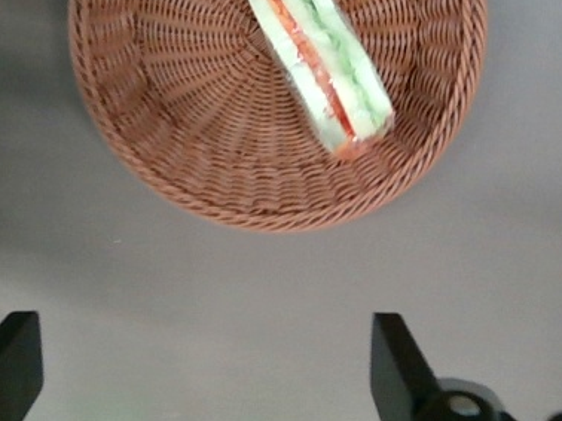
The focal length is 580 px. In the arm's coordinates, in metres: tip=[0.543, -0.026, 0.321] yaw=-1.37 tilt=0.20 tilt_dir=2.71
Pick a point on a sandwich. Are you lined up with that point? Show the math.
Sandwich: at (317, 49)
Spot straight below the gripper: (282, 79)
Error right in the picture ≈ 0.028 m
Error up in the picture ≈ 0.036 m
Picture right, in the arm's axes = (cos(yaw), sin(yaw)) = (cos(-1.37), sin(-1.37)) = (0.199, -0.980)
Picture up, in the arm's axes = (-sin(yaw), cos(yaw)) = (0.980, 0.199)
Move = error right · picture right + error up · picture up = 0.028 · (0.199, -0.980) + 0.036 · (0.980, 0.199) = (0.041, -0.020) m
New position = tip + move = (0.543, -0.026) + (0.041, -0.020) = (0.584, -0.046) m
Distance to move = √(0.041² + (-0.020)²) = 0.046 m
Lined up (within 0.02 m)? 0.046 ≥ 0.02, so no
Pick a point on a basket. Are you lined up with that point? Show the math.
Basket: at (147, 40)
Spot straight below the gripper: (282, 79)
Error right in the picture ≈ -0.107 m
Error up in the picture ≈ 0.028 m
Picture right, in the arm's axes = (cos(yaw), sin(yaw)) = (cos(-1.37), sin(-1.37)) = (0.199, -0.980)
Picture up, in the arm's axes = (-sin(yaw), cos(yaw)) = (0.980, 0.199)
Move = error right · picture right + error up · picture up = -0.107 · (0.199, -0.980) + 0.028 · (0.980, 0.199) = (0.006, 0.110) m
New position = tip + move = (0.543, -0.026) + (0.006, 0.110) = (0.549, 0.084) m
Distance to move = √(0.006² + 0.110²) = 0.110 m
Lined up (within 0.02 m)? 0.110 ≥ 0.02, so no
